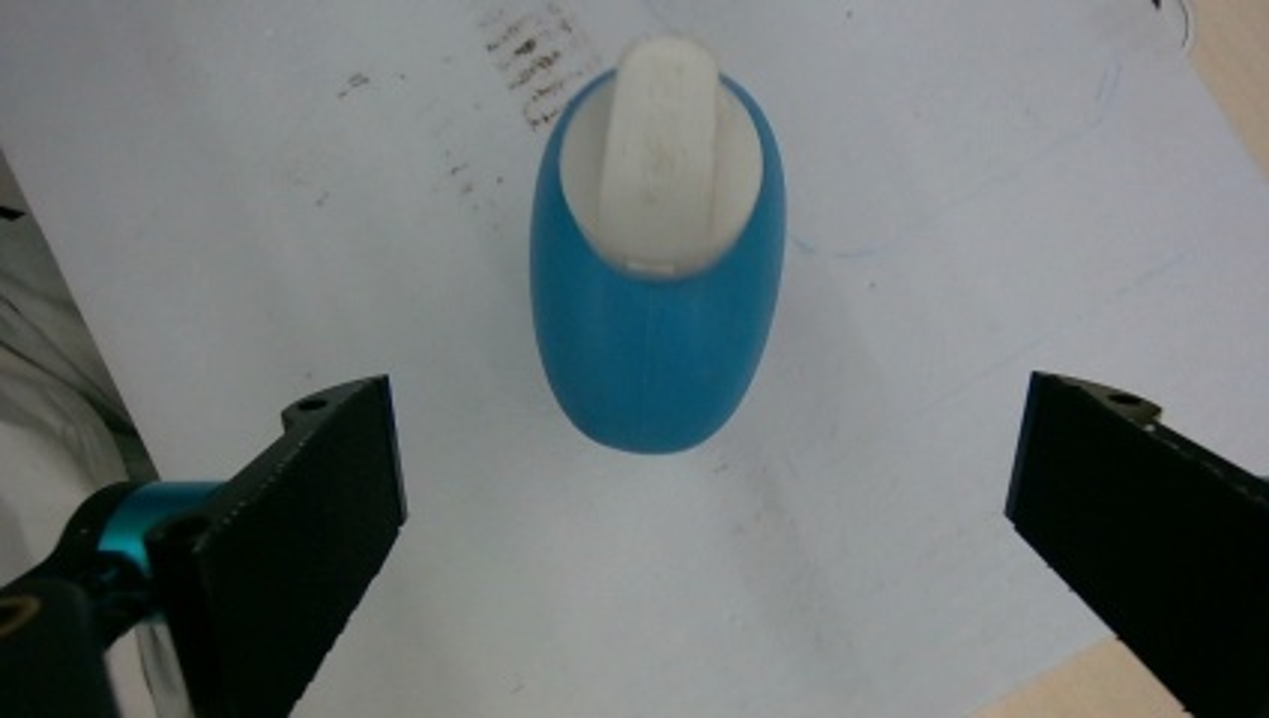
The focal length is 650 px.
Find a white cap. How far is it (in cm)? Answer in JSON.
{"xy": [662, 148], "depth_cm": 9.4}
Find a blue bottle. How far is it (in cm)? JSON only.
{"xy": [659, 201], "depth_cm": 9.7}
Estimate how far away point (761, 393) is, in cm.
29.1
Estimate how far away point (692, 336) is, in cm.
12.0
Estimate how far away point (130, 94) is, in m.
0.31
